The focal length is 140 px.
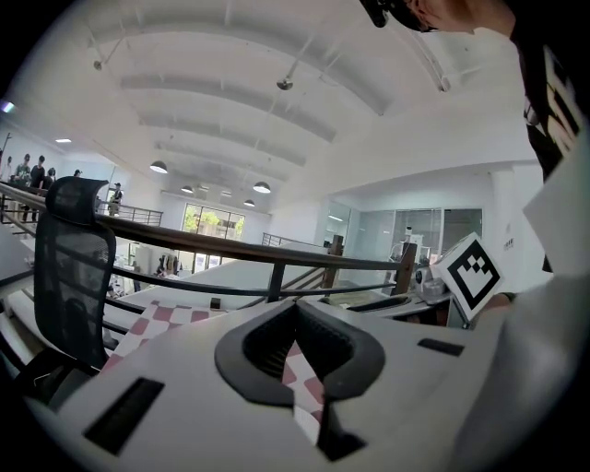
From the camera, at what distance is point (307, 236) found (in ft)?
12.627

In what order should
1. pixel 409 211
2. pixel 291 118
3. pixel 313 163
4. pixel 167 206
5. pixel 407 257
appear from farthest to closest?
pixel 167 206
pixel 313 163
pixel 409 211
pixel 291 118
pixel 407 257

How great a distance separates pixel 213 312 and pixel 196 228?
21.057 ft

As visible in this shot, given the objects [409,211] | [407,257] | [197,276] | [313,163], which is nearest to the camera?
[407,257]

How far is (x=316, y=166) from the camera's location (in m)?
3.650

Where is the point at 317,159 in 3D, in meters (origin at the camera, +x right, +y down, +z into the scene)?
(0.675, -2.116, 3.652)

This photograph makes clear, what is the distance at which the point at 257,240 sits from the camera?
6.347 m

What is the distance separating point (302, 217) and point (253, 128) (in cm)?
288.3

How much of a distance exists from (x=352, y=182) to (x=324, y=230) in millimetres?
1548

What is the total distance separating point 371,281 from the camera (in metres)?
3.582

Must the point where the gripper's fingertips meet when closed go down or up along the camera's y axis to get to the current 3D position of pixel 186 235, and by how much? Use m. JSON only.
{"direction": "up", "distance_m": 0.048}

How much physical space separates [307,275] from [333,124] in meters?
3.264

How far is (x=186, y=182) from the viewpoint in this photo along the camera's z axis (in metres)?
5.015

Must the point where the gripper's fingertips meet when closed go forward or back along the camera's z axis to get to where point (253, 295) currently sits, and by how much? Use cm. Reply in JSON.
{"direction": "forward", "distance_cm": 52.9}

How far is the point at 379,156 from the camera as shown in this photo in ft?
6.363

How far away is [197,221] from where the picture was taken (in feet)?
17.909

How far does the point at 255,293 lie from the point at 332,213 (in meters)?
3.834

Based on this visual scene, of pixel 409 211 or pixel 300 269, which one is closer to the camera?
pixel 300 269

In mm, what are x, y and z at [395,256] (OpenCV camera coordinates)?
(2670, 597, 3178)

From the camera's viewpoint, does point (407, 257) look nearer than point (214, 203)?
Yes

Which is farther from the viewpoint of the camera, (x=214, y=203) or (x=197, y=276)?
(x=214, y=203)

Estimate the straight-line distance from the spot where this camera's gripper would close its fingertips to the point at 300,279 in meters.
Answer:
2.265

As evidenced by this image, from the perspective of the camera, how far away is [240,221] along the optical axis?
19.789 ft

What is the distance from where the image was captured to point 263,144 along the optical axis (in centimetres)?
368.6

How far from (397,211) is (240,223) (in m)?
5.941

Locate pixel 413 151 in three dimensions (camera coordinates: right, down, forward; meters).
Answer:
(1.664, -1.151, 1.408)

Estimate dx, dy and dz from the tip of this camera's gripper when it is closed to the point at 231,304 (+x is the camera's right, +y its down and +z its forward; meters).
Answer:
(-0.944, 1.015, 1.761)
